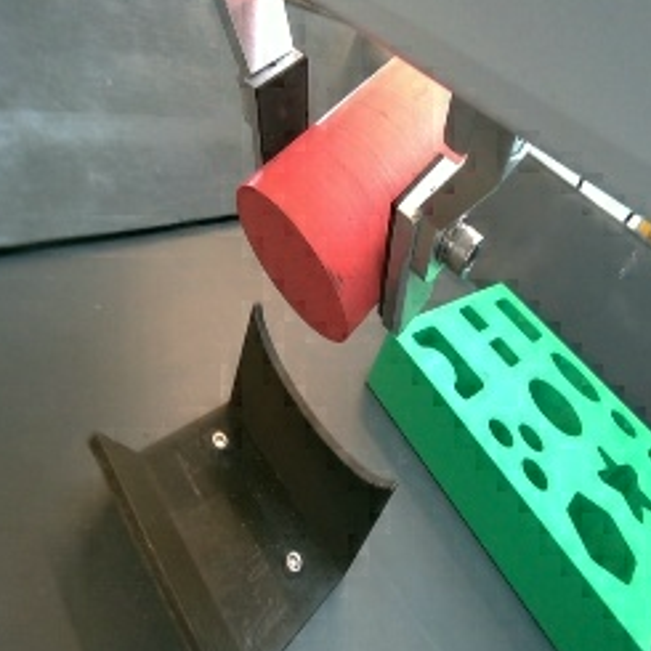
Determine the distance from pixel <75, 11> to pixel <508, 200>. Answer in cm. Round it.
My estimate is 52cm.

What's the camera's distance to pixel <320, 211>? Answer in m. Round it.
Estimated at 0.12m.

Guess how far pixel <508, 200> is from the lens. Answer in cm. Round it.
The camera is 57cm from pixel <508, 200>.

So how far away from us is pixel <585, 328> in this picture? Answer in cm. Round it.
It's roughly 53cm from the lens.

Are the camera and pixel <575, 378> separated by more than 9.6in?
yes

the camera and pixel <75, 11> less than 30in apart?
yes

